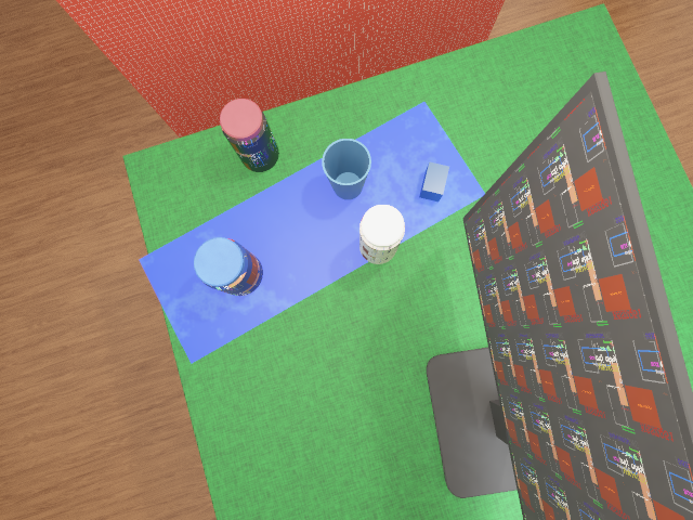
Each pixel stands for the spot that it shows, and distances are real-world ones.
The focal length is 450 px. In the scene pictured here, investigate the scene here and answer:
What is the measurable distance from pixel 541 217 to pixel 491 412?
419mm

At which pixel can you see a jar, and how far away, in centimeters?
(227, 267), 64.0 centimeters

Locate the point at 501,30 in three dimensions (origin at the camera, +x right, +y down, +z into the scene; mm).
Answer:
(618, -911, 1795)

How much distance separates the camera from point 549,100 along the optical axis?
0.813 m

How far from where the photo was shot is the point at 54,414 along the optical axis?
159.0cm

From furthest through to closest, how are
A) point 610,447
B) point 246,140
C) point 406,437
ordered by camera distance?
1. point 406,437
2. point 246,140
3. point 610,447

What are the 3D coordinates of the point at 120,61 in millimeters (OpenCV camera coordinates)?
(-478, -421, 956)

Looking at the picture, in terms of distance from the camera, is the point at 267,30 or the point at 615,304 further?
the point at 267,30

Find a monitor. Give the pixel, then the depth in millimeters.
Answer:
(569, 338), 395 millimeters

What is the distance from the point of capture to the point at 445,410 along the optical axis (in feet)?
2.361

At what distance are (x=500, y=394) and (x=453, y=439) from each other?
5.55 inches

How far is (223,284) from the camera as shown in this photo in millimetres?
637

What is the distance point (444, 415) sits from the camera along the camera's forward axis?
2.357 ft

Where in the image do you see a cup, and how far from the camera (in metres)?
(347, 167), 0.776 metres

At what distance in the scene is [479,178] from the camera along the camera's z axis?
79.2 centimetres

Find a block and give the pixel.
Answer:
[434, 181]

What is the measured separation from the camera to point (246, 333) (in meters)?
0.757

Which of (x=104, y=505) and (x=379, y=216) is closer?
(x=379, y=216)

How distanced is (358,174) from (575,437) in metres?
0.518

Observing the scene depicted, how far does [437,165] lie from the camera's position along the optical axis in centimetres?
75.3

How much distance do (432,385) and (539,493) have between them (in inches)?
9.01
